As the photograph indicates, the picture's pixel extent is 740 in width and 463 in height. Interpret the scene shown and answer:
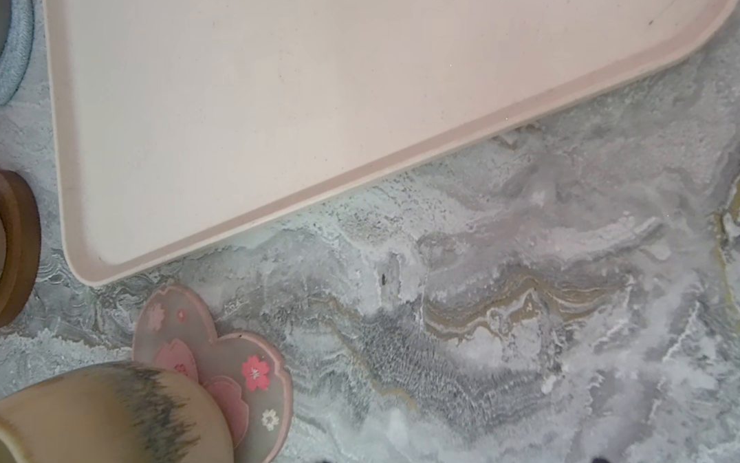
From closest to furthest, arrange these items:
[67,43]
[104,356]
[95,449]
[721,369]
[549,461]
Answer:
[721,369] < [549,461] < [95,449] < [104,356] < [67,43]

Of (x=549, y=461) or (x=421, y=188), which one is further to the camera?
(x=421, y=188)

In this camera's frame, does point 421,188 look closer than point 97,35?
Yes

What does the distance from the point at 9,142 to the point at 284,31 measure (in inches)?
10.47

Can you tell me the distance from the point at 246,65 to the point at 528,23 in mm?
156

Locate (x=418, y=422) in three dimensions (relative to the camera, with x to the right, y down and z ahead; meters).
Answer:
(0.023, 0.078, 0.204)

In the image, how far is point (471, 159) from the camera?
0.196 m

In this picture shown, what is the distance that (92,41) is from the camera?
1.141 ft

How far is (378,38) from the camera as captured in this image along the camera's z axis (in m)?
0.222

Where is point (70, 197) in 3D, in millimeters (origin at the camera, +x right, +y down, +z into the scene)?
(-183, -21, 336)

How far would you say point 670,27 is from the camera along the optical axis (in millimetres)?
151

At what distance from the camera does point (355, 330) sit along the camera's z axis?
22.5cm

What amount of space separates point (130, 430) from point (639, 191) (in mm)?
216

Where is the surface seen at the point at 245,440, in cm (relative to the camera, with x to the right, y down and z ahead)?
(-5.9, 10.0, 25.6)

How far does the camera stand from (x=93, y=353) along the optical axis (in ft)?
1.094

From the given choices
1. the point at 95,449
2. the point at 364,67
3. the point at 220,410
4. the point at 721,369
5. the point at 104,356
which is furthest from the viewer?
the point at 104,356

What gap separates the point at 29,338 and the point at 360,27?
12.27 inches

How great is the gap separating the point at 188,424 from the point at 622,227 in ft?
0.648

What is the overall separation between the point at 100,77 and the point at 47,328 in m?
0.162

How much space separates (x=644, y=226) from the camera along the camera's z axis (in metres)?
0.156

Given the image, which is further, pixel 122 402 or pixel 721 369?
pixel 122 402

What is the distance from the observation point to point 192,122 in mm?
290

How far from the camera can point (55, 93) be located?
0.347 m
